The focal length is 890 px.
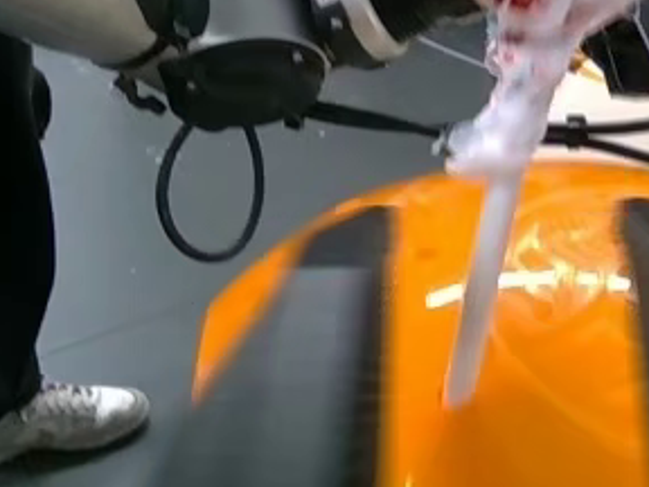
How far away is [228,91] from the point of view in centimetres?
36.3

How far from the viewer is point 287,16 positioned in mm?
349

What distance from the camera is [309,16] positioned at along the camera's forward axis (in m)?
0.356

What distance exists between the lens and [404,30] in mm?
356

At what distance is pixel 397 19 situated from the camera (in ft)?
1.151

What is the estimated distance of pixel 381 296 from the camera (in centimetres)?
8.0

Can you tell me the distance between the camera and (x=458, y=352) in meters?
0.146
